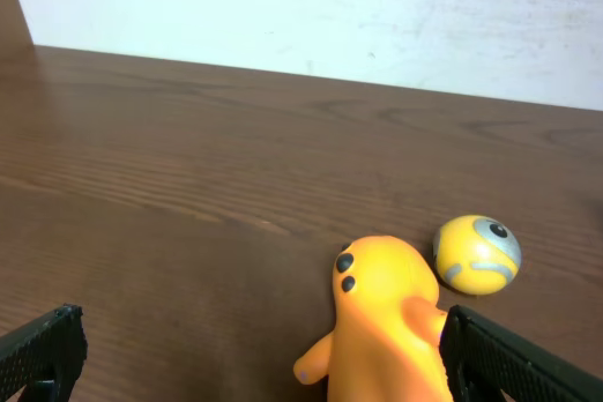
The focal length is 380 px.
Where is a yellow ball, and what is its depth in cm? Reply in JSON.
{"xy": [477, 250], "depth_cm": 25.3}
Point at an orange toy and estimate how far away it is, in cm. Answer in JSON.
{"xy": [377, 355], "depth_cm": 18.8}
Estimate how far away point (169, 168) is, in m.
0.397
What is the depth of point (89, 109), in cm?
49.3
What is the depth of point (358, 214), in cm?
35.1
